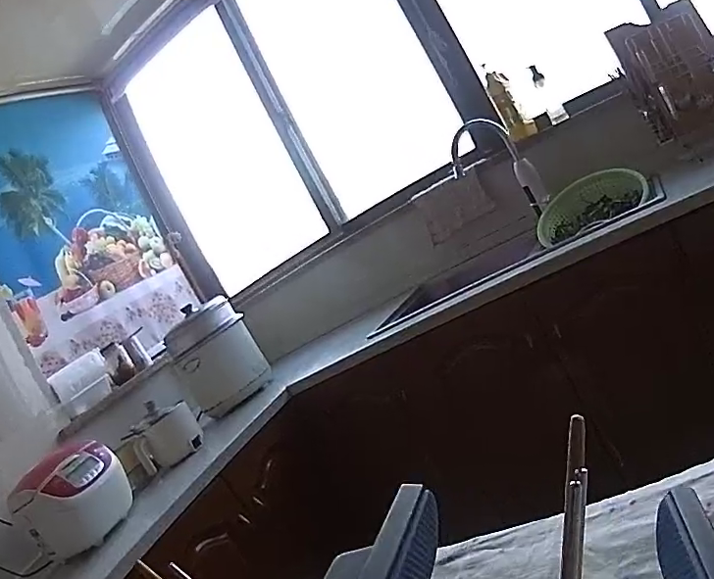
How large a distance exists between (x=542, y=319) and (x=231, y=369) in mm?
942

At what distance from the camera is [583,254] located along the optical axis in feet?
3.909

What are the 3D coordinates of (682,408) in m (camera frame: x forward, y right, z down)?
(1.192, 0.719, 0.265)

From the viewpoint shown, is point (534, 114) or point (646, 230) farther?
point (534, 114)

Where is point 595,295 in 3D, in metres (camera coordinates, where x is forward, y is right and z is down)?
(1.203, 0.500, 0.009)

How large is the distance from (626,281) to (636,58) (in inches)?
25.64

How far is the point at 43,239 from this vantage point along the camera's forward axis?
1.976 metres

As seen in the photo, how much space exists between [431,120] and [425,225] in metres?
0.392

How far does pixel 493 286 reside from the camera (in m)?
1.298

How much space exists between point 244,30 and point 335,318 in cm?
117.9

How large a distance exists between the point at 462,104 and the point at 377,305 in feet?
2.399

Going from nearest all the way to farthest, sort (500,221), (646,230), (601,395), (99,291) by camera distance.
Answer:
(646,230), (601,395), (500,221), (99,291)

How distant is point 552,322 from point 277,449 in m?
0.753

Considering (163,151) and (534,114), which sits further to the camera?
(163,151)

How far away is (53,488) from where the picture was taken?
3.803 feet

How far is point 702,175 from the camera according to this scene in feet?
3.799

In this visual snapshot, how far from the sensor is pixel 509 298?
128.9 centimetres

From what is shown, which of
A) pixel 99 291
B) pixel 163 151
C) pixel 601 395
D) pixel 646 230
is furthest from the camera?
pixel 163 151

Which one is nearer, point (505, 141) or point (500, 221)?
point (505, 141)

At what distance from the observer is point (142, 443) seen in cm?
150.1

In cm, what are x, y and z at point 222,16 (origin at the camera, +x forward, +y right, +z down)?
(221.4, -60.0, -107.3)

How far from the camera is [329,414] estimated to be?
1.584 metres

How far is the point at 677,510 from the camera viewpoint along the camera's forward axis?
3.46 inches
